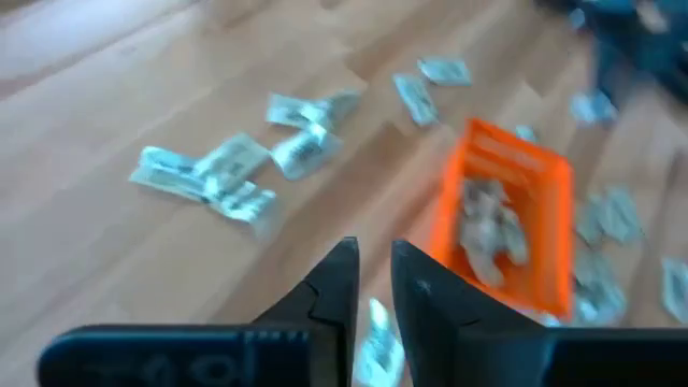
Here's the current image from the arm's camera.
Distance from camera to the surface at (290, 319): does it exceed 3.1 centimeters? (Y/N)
Y.
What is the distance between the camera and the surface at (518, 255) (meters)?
0.321 meters.
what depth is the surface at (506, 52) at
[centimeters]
46.2 centimeters.
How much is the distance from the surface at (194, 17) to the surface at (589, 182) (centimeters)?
47.3 centimeters.
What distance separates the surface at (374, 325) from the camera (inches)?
10.9 inches.
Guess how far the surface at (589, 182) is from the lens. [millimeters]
409 millimeters.
